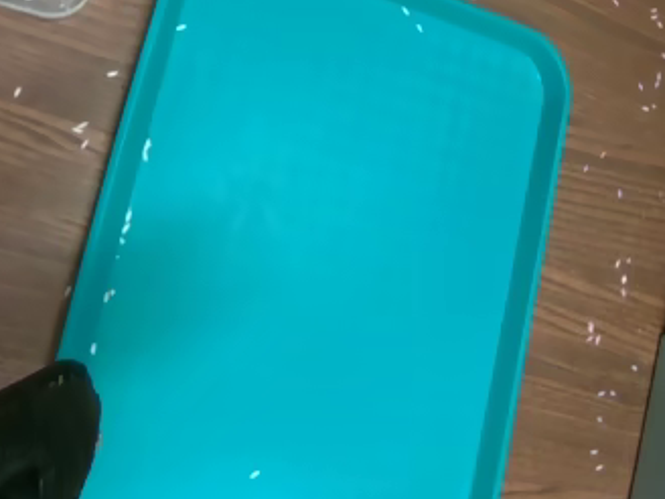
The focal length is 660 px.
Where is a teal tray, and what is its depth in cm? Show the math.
Position in the image: (319, 236)
Edge pixels: (97, 211), (536, 289)
Size in the image = sqrt((536 - 97)**2 + (289 - 211)**2) = 446 px
Actual size ~ 30.3 cm
Distance from the camera = focal length * actual size / size in the image = 660 * 30.3 / 446 = 44.8 cm
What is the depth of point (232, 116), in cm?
41.5
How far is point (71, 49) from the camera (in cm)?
38.1
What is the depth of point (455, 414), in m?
0.473
